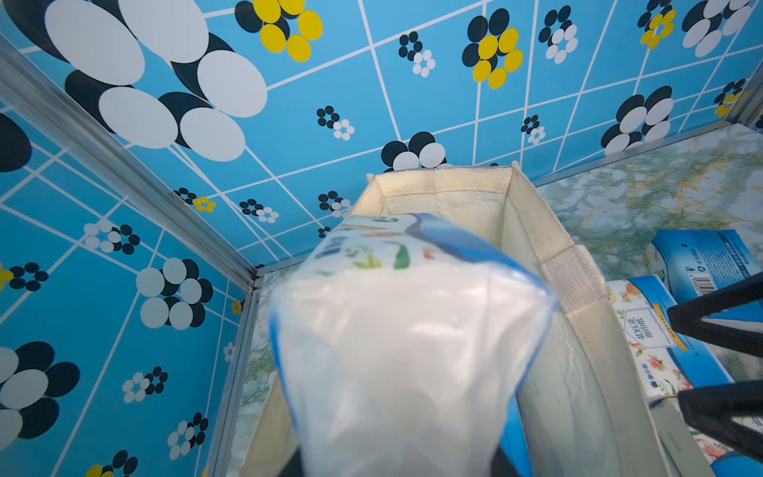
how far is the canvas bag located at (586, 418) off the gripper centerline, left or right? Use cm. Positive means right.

12.4

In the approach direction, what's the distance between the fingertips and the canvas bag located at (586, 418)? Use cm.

3.8

